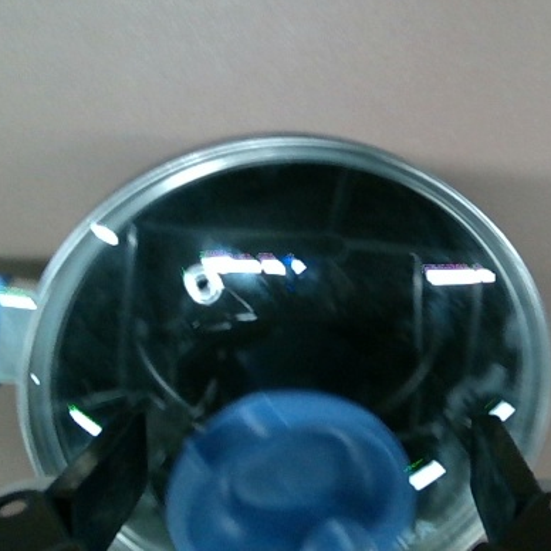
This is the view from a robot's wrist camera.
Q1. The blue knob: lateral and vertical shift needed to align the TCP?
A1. 0.4 cm left, 0.4 cm down

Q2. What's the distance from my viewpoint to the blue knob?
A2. 14.5 cm

